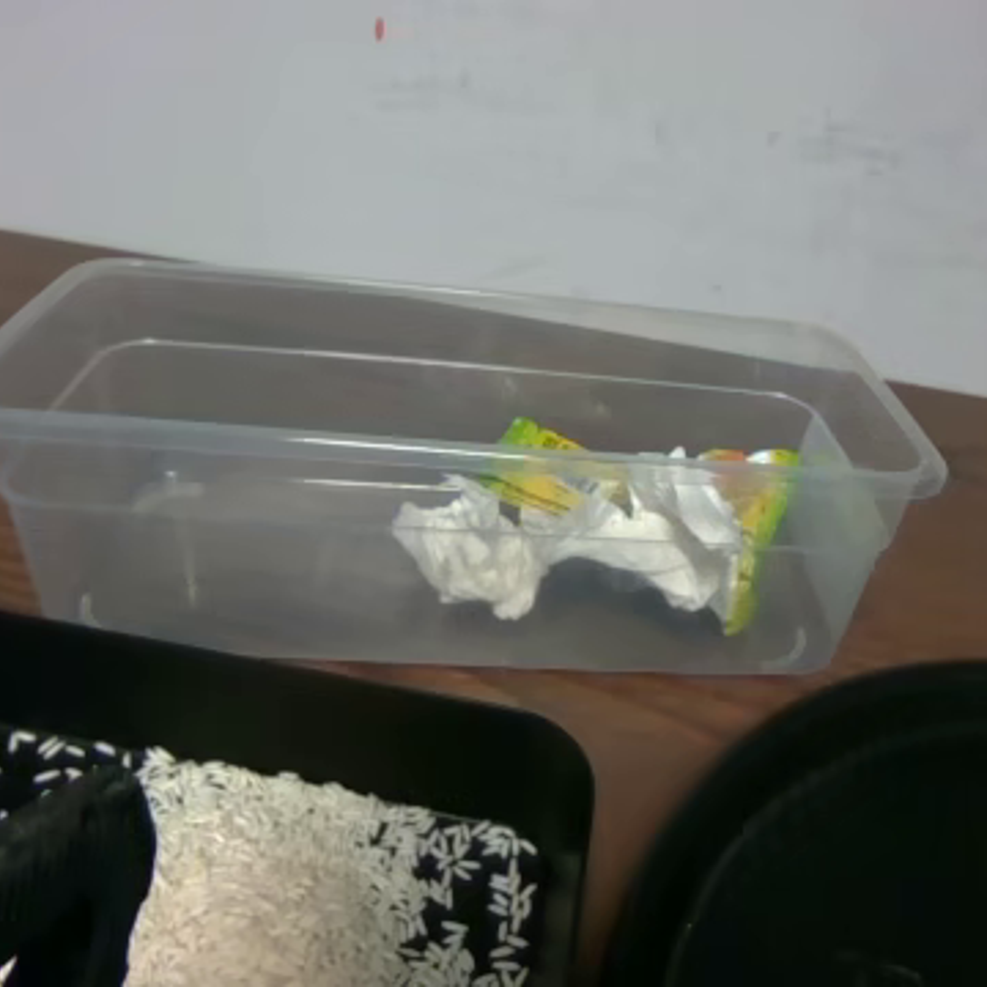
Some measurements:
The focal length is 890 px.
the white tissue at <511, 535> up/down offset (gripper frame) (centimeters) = 7.1 down
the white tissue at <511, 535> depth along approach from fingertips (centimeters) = 19.0
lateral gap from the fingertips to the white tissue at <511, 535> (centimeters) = 2.0 left
